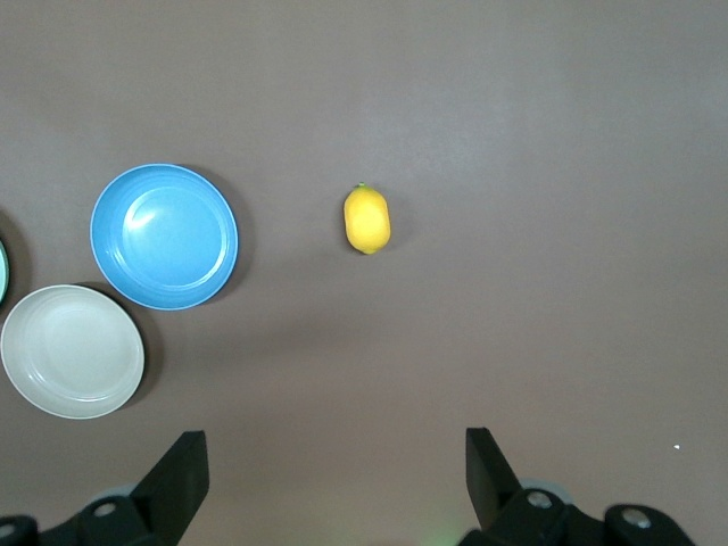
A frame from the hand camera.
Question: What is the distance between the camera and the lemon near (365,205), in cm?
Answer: The camera is 55.6 cm from the lemon near (365,205).

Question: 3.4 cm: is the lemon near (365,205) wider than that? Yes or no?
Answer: Yes

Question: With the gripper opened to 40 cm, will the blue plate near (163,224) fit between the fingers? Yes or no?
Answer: Yes

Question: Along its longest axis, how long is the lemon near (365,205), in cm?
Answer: 9.2 cm, roughly.

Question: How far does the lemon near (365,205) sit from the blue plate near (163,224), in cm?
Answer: roughly 28.4 cm

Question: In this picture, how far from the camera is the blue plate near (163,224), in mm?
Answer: I'd estimate 605 mm.

